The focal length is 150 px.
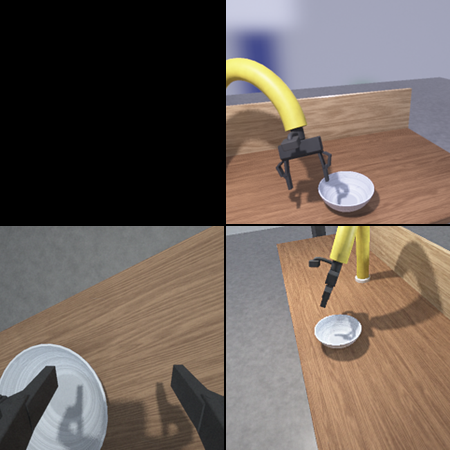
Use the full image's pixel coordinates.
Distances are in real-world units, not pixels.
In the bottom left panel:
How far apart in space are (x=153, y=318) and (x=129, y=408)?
0.154 m

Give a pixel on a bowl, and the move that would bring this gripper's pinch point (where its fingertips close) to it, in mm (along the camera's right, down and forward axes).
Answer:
(70, 402), offset (-78, 81, 130)

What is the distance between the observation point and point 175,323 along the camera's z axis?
241 mm

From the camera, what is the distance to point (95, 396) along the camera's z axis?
0.254 m

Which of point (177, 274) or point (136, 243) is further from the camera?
point (136, 243)

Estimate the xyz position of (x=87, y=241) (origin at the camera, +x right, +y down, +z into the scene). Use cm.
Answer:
(-16.0, -62.9, 97.4)

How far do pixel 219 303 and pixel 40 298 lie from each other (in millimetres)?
1070

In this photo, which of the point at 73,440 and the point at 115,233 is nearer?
the point at 73,440

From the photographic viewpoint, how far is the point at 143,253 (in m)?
0.875

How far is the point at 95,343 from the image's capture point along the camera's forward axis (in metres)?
0.273

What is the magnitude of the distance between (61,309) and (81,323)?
53 mm

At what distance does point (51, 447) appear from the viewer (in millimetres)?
248

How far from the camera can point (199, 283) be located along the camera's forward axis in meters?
0.236

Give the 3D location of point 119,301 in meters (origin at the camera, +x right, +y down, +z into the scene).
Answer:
(0.013, -0.065, 0.267)

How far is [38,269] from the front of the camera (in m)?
1.057

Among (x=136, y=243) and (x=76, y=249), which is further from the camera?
(x=76, y=249)

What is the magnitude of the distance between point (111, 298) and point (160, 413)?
207mm

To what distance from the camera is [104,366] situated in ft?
0.874
